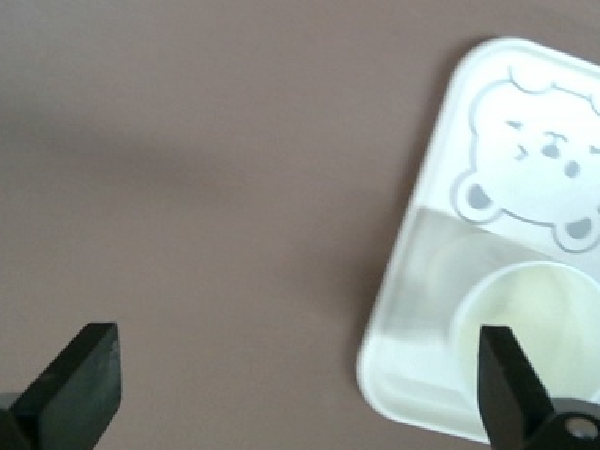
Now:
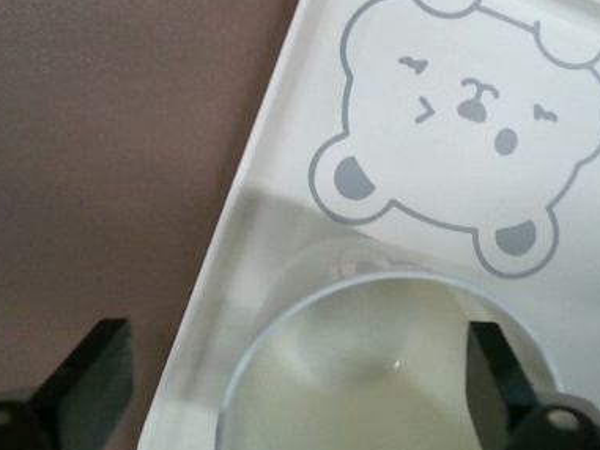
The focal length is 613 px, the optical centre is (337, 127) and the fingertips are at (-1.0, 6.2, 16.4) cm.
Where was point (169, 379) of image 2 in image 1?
[374, 321]
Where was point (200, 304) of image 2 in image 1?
[391, 278]
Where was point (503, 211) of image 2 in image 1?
[571, 212]
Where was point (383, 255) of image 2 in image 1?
[499, 243]
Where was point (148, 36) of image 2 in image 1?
[353, 115]
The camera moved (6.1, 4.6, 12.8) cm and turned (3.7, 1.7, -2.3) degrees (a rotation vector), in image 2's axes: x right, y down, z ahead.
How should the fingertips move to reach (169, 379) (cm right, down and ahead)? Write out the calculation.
Match in image 1: (374, 321)
Lens distortion: small
With the camera's turn undone = (374, 321) rotated by (-3.7, -1.7, 2.3) degrees = (348, 366)
Shift in x = 348 - 169 = 179 px
Pixels from centre = 348 - 337 = 11 px
Depth = (focal length * move right - pixels from centre * move ahead) / shift = (613 * 6.1 - 11 * 12.8) / 179 = (3739.3 - 140.8) / 179 = 3598.5 / 179 = 20.1 cm
Right of the camera ≈ -5.6 cm
Down from the camera ≈ 8.4 cm
Offset = (right, down, depth) - fingertips = (-5.6, 8.4, 20.1) - (-1.0, 6.2, 16.4) = (-4.6, 2.2, 3.7) cm
Is that point where the fingertips would close? no
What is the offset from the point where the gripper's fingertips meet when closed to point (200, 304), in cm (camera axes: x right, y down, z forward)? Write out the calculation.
Match in image 1: (391, 278)
Lens distortion: small
With the camera's turn undone = (391, 278) rotated by (-3.7, -1.7, 2.3) degrees = (367, 322)
Shift in x = 367 - 200 = 167 px
Pixels from centre = 367 - 337 = 30 px
Depth = (focal length * move right - pixels from centre * move ahead) / shift = (613 * 6.1 - 30 * 12.8) / 167 = (3739.3 - 384) / 167 = 3355.3 / 167 = 20.1 cm
Right of the camera = (x - centre x) * depth / focal length = (200 - 337) * 20.1 / 613 = -4.5 cm
Down from the camera = (y - centre y) * depth / focal length = (304 - 127) * 20.1 / 613 = 5.8 cm
Offset = (right, down, depth) - fingertips = (-4.5, 5.8, 20.1) - (-1.0, 6.2, 16.4) = (-3.5, -0.4, 3.7) cm
Is that point where the fingertips would close? no
